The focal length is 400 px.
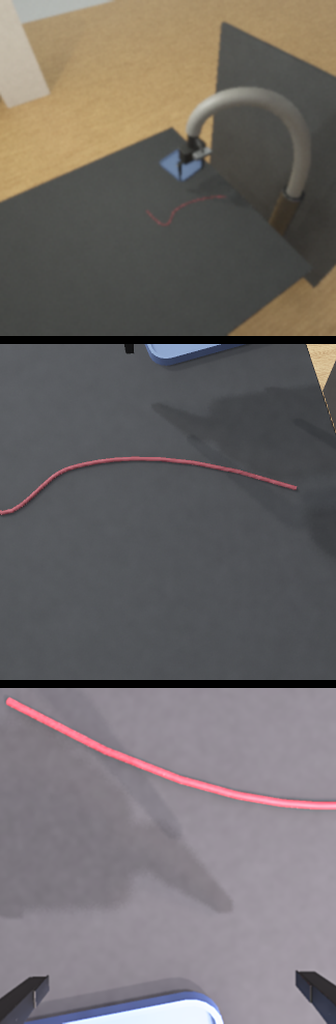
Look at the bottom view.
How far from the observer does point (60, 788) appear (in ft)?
0.756

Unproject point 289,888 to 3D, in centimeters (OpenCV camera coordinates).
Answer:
(7.2, 2.0, 23.6)

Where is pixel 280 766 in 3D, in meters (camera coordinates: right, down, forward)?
(0.065, -0.051, 0.231)

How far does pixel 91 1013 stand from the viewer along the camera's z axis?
235 mm

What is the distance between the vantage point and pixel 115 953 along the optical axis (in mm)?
238

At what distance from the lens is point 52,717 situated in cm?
22.7

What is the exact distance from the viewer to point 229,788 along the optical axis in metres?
0.232

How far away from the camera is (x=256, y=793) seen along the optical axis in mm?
232

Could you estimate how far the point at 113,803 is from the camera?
231mm

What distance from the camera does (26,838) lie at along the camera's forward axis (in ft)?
0.762

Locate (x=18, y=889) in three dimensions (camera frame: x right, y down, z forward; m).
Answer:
(-0.088, 0.020, 0.235)

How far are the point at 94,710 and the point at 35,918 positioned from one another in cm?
12.5

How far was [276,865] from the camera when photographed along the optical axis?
235 mm
